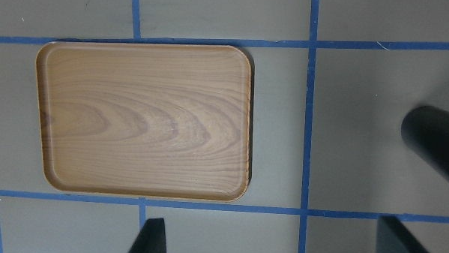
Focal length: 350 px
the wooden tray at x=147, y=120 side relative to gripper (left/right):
Left.
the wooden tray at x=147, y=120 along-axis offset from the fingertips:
34.1 centimetres.
